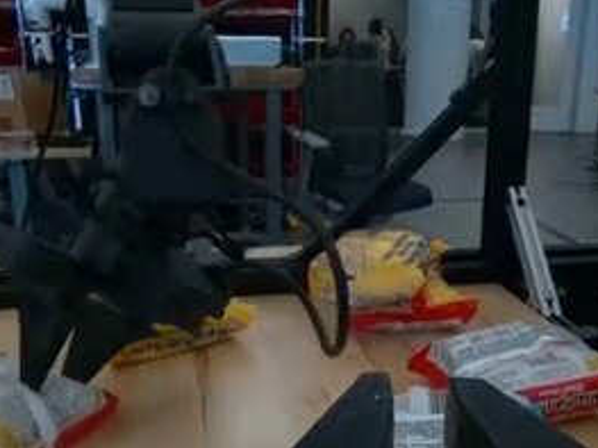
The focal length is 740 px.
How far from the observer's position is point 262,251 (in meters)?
0.861

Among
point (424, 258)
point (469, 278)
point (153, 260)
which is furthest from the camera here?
point (469, 278)

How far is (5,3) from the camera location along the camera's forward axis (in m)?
3.705

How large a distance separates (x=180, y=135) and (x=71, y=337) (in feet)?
0.583

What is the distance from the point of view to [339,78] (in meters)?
3.483

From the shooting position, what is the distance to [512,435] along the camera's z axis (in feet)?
0.261

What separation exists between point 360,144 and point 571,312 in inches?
109.84

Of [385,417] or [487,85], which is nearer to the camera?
[385,417]

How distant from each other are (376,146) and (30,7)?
159.8 cm

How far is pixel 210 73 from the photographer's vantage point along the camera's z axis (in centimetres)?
48.5

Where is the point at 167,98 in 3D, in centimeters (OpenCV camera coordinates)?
(-7.3, -6.9, 42.8)

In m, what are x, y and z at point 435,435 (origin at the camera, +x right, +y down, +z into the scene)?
(0.078, 0.121, 0.407)

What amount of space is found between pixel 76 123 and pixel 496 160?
249.2 centimetres

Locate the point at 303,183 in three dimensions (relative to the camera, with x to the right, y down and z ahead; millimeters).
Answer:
(30, -184, 3480)

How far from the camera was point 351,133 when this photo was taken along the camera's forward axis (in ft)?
11.625

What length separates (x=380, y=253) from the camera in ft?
2.096

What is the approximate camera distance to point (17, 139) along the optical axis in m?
2.989

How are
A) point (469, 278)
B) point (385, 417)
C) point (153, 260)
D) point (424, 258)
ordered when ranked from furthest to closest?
1. point (469, 278)
2. point (424, 258)
3. point (153, 260)
4. point (385, 417)

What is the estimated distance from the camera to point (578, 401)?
18.66 inches

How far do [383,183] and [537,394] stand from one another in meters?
0.340

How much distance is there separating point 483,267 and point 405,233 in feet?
0.562

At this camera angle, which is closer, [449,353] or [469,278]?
[449,353]

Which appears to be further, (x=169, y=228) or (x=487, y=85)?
(x=487, y=85)
